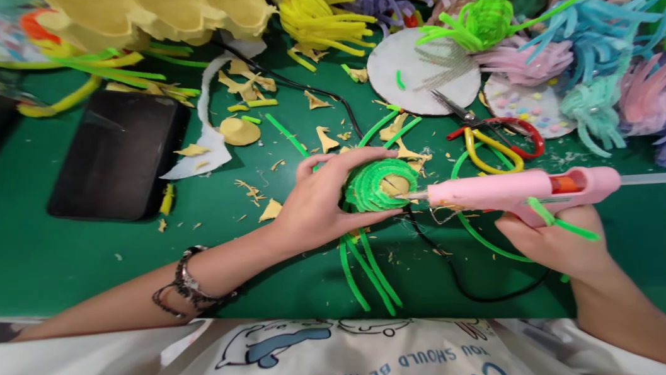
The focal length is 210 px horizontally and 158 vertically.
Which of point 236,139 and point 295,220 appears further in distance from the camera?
point 236,139

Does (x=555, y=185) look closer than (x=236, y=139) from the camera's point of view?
Yes

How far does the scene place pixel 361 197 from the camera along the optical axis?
0.497 ft

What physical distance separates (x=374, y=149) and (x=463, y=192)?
0.232 ft

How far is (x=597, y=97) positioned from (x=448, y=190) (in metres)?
0.26

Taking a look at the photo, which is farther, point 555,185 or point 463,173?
point 463,173

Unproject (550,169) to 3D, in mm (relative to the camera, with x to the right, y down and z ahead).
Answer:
(275, -31, 211)

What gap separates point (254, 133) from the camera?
24.6 cm

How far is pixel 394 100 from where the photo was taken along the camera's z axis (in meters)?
0.24

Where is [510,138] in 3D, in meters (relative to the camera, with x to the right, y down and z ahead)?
(0.225, -0.084, 0.223)

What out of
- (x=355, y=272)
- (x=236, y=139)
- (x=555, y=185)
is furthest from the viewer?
(x=236, y=139)

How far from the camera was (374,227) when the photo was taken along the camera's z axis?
0.697ft

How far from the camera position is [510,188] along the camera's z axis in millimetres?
104

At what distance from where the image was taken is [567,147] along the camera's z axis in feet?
0.71

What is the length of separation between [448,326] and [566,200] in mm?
164

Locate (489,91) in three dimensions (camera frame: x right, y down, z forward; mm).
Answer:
(196, -162, 230)

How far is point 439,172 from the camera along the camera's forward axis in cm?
22.0

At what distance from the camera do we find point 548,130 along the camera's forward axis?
212mm

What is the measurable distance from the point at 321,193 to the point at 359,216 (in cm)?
4.4

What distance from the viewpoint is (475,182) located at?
115 mm

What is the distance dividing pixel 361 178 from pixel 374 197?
0.02 metres

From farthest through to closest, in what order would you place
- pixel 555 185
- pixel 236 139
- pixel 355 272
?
pixel 236 139, pixel 355 272, pixel 555 185

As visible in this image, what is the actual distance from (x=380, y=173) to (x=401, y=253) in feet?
0.42
